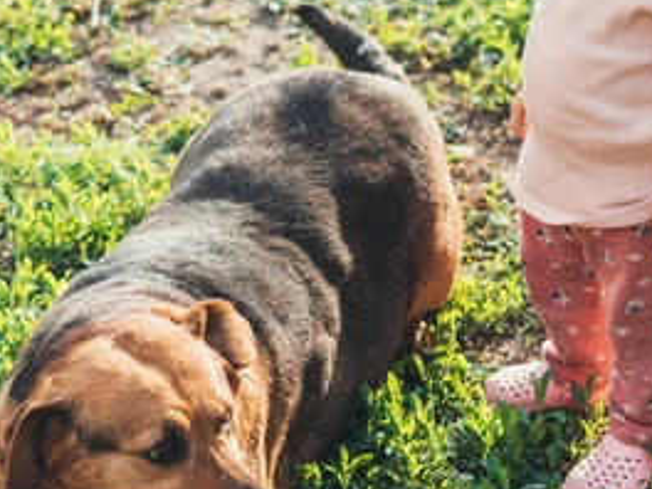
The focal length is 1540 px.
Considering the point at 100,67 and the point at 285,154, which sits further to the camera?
the point at 100,67

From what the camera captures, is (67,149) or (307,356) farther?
(67,149)

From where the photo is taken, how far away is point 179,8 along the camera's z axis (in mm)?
6804

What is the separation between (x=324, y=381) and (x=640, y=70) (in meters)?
1.37

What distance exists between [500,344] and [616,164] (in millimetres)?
1306

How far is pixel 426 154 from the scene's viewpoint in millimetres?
4871

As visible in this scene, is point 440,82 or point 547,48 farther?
point 440,82

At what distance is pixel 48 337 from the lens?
417cm

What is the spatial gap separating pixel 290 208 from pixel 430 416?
78 centimetres

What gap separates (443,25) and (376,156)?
191 cm

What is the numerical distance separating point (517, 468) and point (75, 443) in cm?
138

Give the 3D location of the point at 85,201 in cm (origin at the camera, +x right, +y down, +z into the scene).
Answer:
(-85, -16, 556)

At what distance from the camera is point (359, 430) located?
472cm

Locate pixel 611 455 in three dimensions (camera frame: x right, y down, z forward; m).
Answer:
(0.81, 0.60, 4.38)

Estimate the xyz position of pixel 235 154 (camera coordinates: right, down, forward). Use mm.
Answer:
(-272, -274, 4717)

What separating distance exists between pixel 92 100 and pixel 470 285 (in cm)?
196

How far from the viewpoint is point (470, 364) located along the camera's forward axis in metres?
4.98

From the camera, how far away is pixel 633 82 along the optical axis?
3.76 m

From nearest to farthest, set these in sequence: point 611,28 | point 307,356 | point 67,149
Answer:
point 611,28 → point 307,356 → point 67,149

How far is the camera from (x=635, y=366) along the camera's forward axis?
4222 mm

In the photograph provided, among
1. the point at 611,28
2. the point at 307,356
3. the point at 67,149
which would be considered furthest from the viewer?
the point at 67,149

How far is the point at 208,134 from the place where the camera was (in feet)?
16.1

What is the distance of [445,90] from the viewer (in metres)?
6.19
